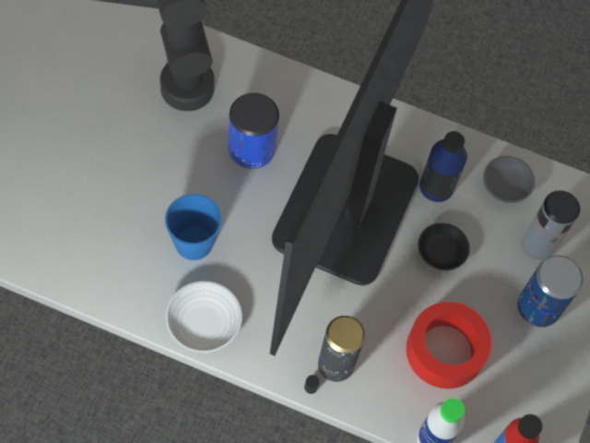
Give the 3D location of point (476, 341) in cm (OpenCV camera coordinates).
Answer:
(25.9, 17.0, 169.4)

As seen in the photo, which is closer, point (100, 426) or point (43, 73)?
point (43, 73)

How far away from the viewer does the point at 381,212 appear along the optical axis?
1803mm

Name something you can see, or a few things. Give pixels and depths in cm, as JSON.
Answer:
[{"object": "bowl", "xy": [204, 317], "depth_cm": 171.8}, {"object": "cap", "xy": [312, 384], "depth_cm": 166.0}]

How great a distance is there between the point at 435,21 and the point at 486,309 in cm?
134.4

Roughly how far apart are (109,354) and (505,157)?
1.059 meters

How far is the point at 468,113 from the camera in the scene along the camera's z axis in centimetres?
283.7

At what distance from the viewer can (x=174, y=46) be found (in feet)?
5.705

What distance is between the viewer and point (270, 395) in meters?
1.689

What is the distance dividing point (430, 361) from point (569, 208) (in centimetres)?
29.4

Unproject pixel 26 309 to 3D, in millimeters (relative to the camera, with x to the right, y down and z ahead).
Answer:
(-577, 189, 2550)

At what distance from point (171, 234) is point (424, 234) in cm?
38.3

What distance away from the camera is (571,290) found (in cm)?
164.6

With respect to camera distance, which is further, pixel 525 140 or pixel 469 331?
pixel 525 140

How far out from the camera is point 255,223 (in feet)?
5.879

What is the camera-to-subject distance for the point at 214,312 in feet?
5.650

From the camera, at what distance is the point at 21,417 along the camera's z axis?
8.034 feet

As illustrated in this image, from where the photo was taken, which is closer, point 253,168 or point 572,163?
point 253,168
